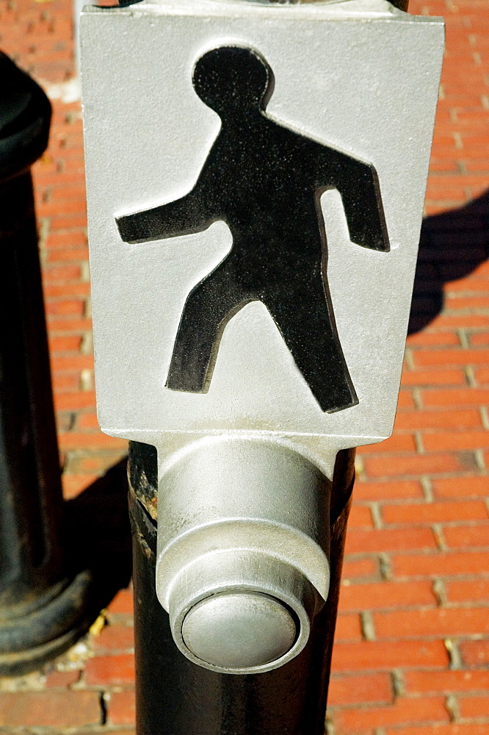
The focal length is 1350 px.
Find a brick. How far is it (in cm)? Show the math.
Location: (388, 655)
Edge pixels: (333, 658), (446, 653)
Size in pixels = √((446 − 333)² + (658 − 653)²) = 113 px
Physical size ≈ 19.0 cm
Depth = focal length × physical size ÷ size in pixels = 1350 × 19.0 ÷ 113 = 227.0 cm
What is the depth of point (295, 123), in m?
1.050
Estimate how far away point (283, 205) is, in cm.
108.6
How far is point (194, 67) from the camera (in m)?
1.033
